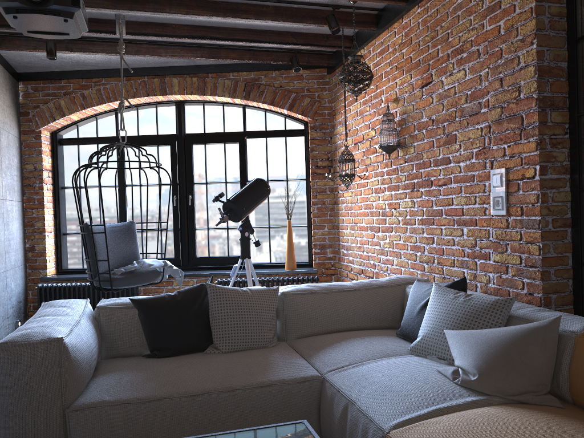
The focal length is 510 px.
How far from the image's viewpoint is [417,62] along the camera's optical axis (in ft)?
11.9

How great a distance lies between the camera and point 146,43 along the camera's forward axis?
15.2 ft

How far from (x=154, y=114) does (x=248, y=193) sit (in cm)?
4014

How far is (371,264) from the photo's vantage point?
14.8 ft

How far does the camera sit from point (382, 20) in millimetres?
4029

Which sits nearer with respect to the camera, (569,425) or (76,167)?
(569,425)

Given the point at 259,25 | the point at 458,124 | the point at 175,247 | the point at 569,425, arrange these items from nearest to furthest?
1. the point at 569,425
2. the point at 458,124
3. the point at 259,25
4. the point at 175,247

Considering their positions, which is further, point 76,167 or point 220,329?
point 76,167

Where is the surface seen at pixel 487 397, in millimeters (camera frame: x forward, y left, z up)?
(1881, -728, -650)

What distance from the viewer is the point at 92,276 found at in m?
3.92

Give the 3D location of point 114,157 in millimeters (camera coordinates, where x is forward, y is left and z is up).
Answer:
(41356, 14527, 5328)

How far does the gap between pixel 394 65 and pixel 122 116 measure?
2193 millimetres

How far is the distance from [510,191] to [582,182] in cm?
34

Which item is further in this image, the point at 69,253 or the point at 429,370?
the point at 69,253

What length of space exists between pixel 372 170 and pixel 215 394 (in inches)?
107

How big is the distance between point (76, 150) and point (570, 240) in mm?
42580

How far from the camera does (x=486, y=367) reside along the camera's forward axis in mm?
1956

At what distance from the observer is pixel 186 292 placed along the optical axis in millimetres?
2777

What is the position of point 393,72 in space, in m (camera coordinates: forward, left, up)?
(3.99, -0.80, 1.18)

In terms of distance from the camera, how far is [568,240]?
2591mm

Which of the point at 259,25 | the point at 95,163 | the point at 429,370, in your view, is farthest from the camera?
the point at 259,25

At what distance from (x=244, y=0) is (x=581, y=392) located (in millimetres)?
3317

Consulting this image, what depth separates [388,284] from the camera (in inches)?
129
